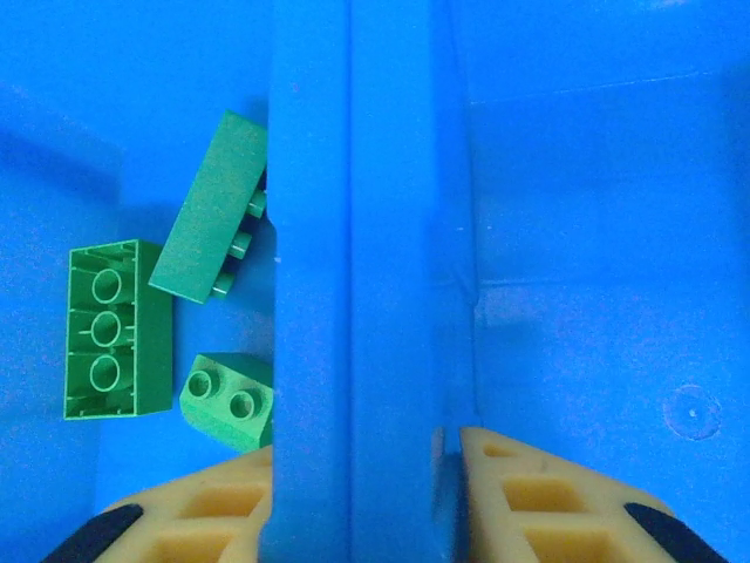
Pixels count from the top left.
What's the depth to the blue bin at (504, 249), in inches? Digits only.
6.2
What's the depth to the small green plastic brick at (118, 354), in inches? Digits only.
6.6
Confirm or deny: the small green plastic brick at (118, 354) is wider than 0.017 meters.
Yes
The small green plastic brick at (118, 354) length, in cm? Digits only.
6.3
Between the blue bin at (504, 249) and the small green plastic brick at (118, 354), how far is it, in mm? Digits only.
144
